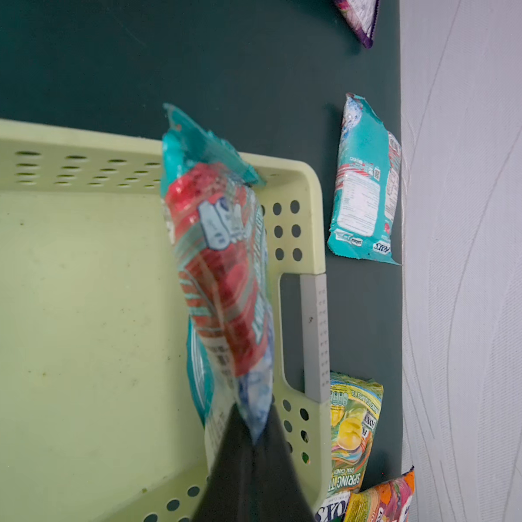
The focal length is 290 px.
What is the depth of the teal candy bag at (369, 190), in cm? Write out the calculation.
True size ~ 16.1 cm
Edges: (362, 258), (378, 118)
Apparent size = sqrt((378 - 362)**2 + (258 - 118)**2) = 141 px
Depth = focal length * true size / apparent size = 290 * 16.1 / 141 = 33.1 cm
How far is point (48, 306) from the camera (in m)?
0.170
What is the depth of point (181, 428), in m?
0.222
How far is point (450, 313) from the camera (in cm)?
42.0
